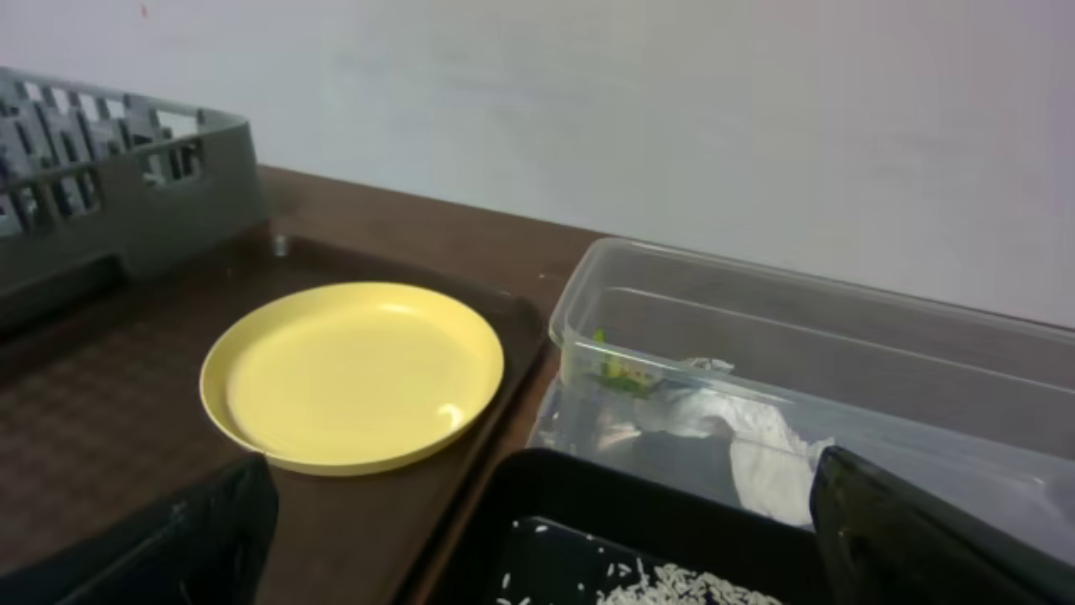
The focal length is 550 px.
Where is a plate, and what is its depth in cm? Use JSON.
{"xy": [353, 375], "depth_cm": 36.4}
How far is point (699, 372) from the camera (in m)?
0.257
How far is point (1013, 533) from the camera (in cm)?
29.8
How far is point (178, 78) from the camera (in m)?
0.681
